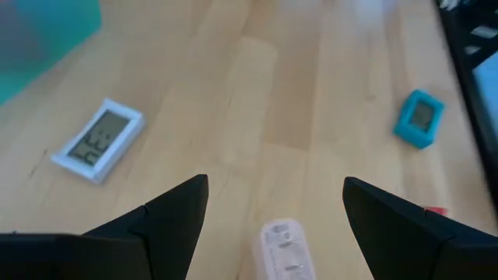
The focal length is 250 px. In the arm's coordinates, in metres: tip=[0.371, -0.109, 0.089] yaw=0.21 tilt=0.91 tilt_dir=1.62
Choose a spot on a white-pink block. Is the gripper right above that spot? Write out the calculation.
White-pink block: at (280, 248)
Where the gripper would land: (240, 232)
Gap right in the picture ≈ 0.018 m
Gap up in the picture ≈ -0.018 m
Picture right, in the arm's axes = (cos(yaw), sin(yaw)) = (cos(0.21), sin(0.21)) = (0.978, 0.208)
Picture up, in the arm's axes = (-sin(yaw), cos(yaw)) = (-0.208, 0.978)
Move = gap right * picture right + gap up * picture up = 0.018 * (0.978, 0.208) + (-0.018) * (-0.208, 0.978) = (0.021, -0.014) m
Target = tip + move = (0.371, -0.109) + (0.021, -0.014) = (0.392, -0.123) m
Length of the move = sqrt(0.021^2 + (-0.014)^2) = 0.025 m
Lined up (within 0.02 m)? 0.025 >= 0.02, so no
